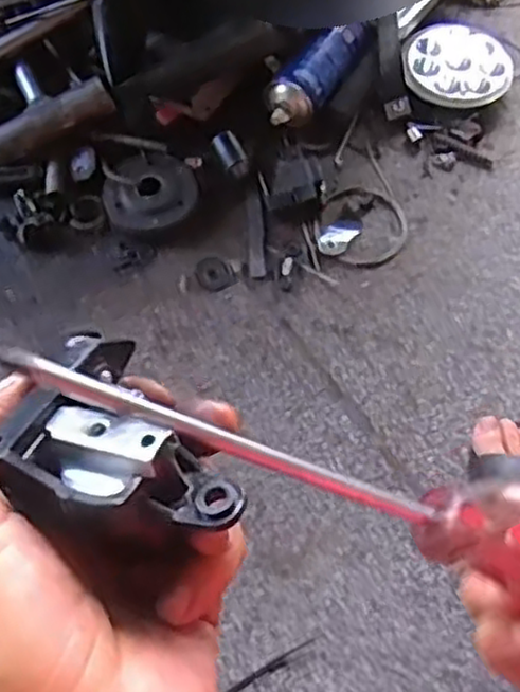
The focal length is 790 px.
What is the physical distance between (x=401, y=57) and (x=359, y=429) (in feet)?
1.46

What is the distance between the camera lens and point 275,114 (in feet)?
2.92

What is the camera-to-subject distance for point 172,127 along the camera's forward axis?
937 mm

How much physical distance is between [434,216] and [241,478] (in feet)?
1.20

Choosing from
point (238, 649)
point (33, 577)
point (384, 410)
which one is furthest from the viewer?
point (384, 410)

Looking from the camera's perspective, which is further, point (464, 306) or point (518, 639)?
point (464, 306)

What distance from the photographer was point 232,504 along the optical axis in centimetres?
21.3

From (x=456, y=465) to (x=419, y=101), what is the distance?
43.4 centimetres

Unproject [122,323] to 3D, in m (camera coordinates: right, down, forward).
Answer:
(-0.143, -0.024, 0.818)

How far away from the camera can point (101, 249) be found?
857mm

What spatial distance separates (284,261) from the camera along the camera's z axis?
0.85m

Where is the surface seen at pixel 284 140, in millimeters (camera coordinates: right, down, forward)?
(28, -239, 906)

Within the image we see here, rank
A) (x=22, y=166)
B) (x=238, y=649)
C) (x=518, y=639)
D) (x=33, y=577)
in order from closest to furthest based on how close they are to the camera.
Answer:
(x=33, y=577)
(x=518, y=639)
(x=238, y=649)
(x=22, y=166)

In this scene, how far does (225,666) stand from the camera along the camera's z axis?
27.02 inches

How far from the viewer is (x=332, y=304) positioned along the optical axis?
0.83m

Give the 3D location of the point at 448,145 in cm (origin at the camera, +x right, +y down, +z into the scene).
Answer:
(22.2, -23.6, 92.1)

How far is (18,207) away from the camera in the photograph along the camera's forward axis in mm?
856

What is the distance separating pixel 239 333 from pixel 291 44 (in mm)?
349

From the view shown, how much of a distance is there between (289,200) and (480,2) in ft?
1.36

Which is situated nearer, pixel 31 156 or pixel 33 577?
pixel 33 577

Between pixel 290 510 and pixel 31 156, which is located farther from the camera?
pixel 31 156

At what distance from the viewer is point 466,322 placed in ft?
2.70

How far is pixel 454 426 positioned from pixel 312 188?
11.57 inches
